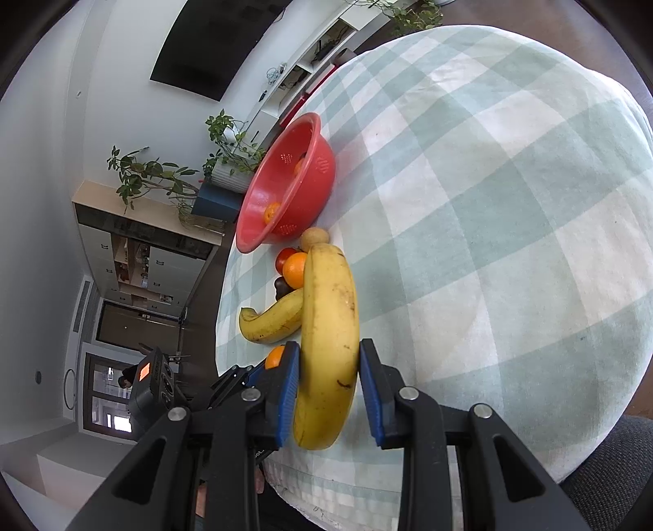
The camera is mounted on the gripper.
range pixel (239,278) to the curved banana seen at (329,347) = 38.2cm
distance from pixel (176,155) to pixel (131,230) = 134.8cm
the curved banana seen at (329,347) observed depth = 10.7cm
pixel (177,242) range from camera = 290.3cm
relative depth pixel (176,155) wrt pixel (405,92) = 180.2cm
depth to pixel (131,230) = 254.3cm
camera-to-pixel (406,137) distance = 18.8cm
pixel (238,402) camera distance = 7.3cm
